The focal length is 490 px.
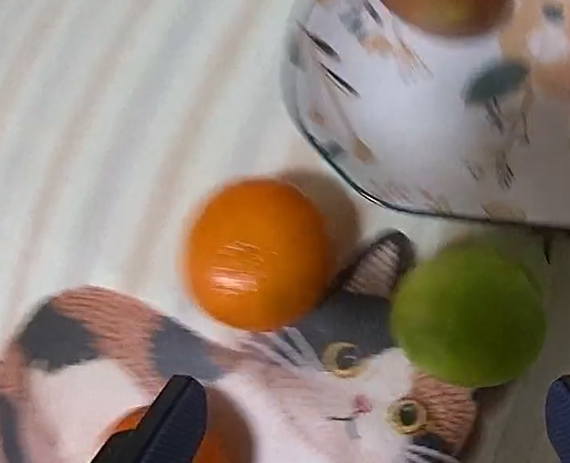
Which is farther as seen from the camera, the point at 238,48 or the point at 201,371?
the point at 238,48

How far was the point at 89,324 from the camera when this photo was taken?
0.807 feet

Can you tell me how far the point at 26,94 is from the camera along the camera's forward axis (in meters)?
0.29

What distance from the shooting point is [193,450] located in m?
0.10

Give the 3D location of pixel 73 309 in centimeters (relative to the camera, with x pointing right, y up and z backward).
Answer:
(-11.9, -4.1, -25.0)

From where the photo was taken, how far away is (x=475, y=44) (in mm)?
221

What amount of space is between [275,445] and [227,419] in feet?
0.09

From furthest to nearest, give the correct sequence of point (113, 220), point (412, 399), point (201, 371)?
point (113, 220)
point (201, 371)
point (412, 399)

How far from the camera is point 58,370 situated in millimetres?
246

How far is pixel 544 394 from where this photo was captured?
0.19 m

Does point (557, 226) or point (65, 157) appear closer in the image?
point (557, 226)

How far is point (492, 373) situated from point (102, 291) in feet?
0.64

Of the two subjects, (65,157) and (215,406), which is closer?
(215,406)

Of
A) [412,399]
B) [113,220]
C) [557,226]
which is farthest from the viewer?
[113,220]

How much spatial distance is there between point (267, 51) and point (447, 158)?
114 mm

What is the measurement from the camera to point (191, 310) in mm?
235

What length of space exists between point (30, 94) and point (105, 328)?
167mm

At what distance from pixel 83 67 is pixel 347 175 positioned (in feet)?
0.64

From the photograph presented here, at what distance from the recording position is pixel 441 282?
0.559 feet

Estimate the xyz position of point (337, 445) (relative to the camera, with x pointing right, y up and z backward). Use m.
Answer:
(0.021, -0.098, -0.207)

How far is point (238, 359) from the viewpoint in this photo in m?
0.23

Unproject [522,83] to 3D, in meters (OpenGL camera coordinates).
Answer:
(0.115, 0.075, -0.213)

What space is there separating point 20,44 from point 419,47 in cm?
27.8
